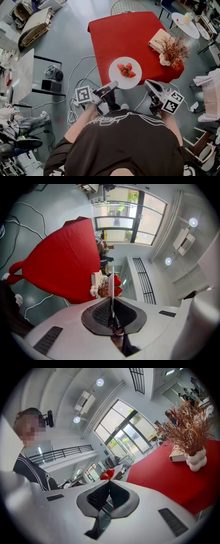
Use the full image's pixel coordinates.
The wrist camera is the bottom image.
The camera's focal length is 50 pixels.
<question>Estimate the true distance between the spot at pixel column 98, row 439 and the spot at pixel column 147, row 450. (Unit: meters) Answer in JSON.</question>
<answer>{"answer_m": 3.991}</answer>
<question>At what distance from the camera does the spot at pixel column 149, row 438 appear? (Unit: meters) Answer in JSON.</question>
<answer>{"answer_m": 2.824}</answer>
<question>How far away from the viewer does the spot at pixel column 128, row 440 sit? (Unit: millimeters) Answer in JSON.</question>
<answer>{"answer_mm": 3627}</answer>
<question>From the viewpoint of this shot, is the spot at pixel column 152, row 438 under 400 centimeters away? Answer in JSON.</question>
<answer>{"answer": true}</answer>
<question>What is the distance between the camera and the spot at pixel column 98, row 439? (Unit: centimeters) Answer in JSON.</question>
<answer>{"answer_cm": 445.1}</answer>
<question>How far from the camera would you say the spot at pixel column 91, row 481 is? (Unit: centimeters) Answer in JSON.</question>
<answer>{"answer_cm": 652.1}</answer>
